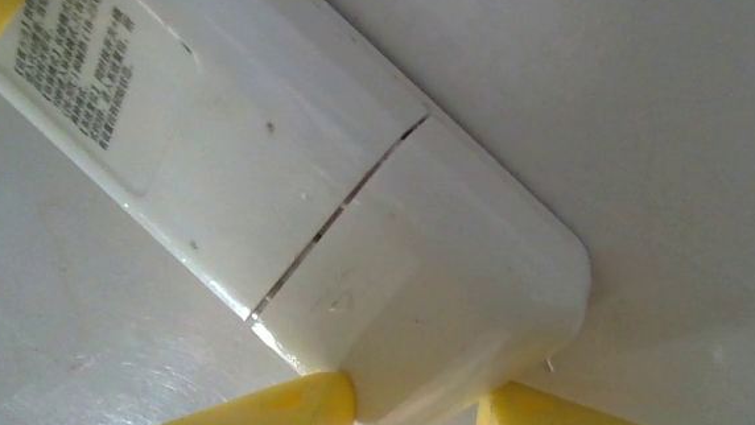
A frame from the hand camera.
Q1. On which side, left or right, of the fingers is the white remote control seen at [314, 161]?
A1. left

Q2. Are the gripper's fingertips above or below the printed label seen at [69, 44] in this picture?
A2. below

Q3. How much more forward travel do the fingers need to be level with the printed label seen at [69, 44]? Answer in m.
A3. 0.013 m

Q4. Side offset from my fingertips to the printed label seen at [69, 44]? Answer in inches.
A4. 2.1 in left

